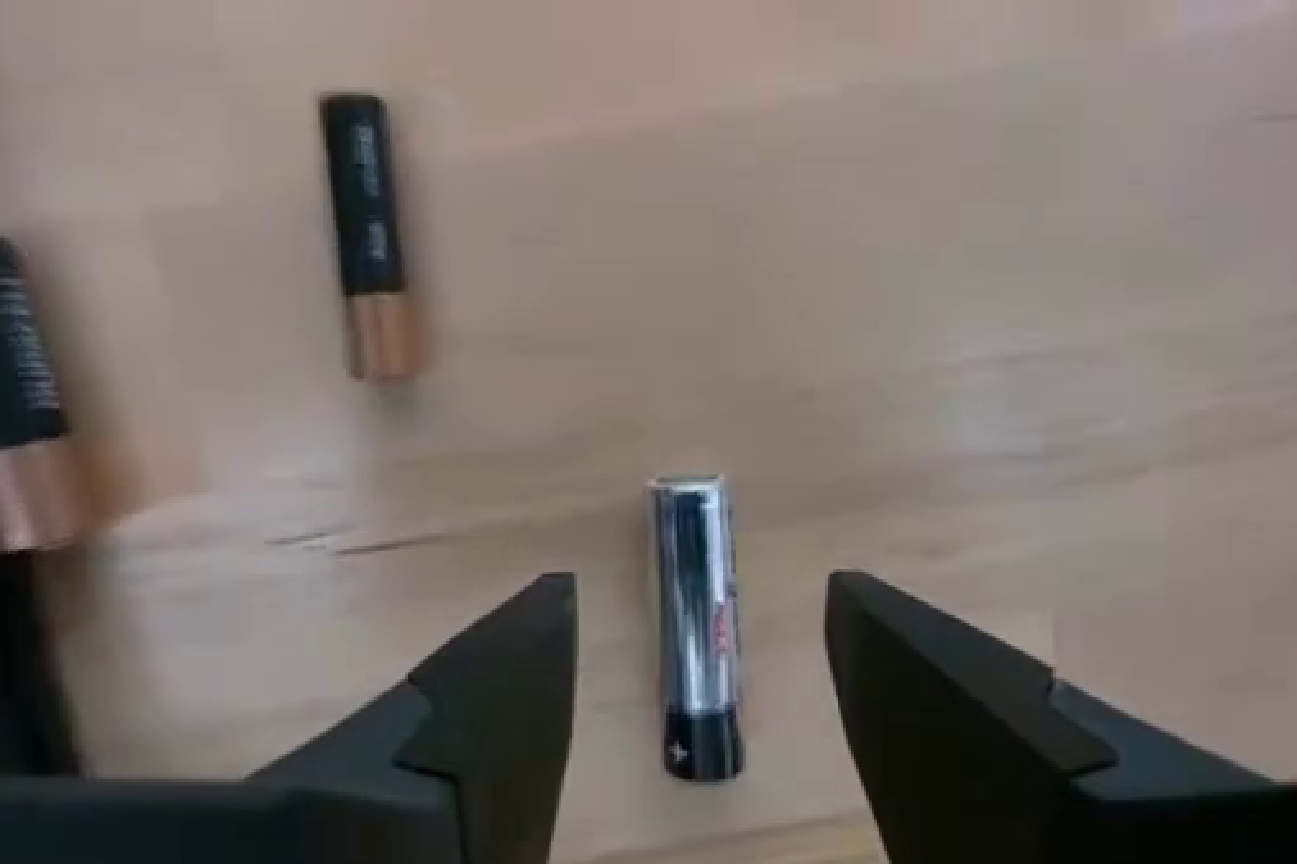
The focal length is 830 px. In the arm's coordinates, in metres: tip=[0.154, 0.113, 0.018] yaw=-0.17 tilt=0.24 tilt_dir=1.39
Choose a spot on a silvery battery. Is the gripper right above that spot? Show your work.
Silvery battery: at (690, 629)
Where the gripper would land: (702, 574)
Offset right in the image: about -0.002 m
Offset up in the image: about -0.010 m
Image right, in the arm's axes = (cos(yaw), sin(yaw)) = (cos(-0.17), sin(-0.17)) = (0.986, -0.169)
Image up, in the arm's axes = (-sin(yaw), cos(yaw)) = (0.169, 0.986)
Move = offset right * image right + offset up * image up = -0.002 * (0.986, -0.169) + (-0.010) * (0.169, 0.986) = (-0.004, -0.010) m
Target = tip + move = (0.154, 0.113) + (-0.004, -0.010) = (0.150, 0.103) m
Distance to move = sqrt((-0.004)^2 + (-0.010)^2) = 0.011 m
Lined up (within 0.02 m)? 0.011 < 0.02, so yes
